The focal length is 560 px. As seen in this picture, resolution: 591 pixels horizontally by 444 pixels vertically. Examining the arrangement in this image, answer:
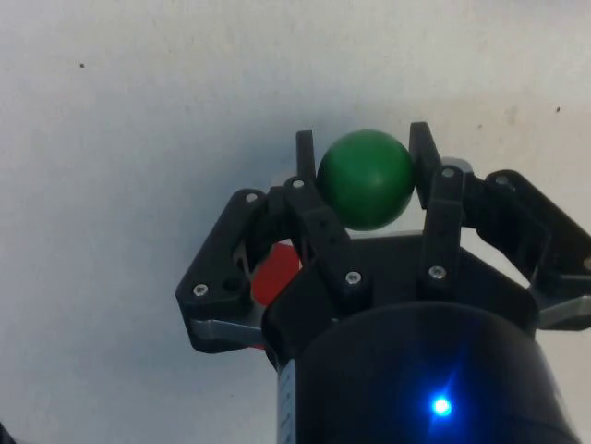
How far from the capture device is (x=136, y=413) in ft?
1.57

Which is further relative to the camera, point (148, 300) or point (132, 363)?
point (132, 363)

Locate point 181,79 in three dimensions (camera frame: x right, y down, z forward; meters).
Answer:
(-0.061, -0.081, 0.298)

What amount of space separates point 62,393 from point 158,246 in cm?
18.6

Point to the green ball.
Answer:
(367,178)

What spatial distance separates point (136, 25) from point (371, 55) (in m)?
0.12

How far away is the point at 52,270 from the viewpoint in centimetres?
38.1

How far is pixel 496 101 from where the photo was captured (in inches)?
11.98

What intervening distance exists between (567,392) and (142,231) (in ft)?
1.16

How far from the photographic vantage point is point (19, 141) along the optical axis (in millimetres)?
322

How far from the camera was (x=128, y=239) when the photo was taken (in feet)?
1.20

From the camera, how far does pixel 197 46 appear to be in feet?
0.94

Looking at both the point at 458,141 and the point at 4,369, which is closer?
the point at 458,141

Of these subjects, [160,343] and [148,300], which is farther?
[160,343]

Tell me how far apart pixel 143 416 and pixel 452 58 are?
1.235 ft

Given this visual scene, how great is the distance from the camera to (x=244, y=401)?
1.539 feet

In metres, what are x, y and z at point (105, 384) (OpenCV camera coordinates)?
(-0.154, 0.123, 0.455)

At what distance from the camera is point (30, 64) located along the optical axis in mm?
294
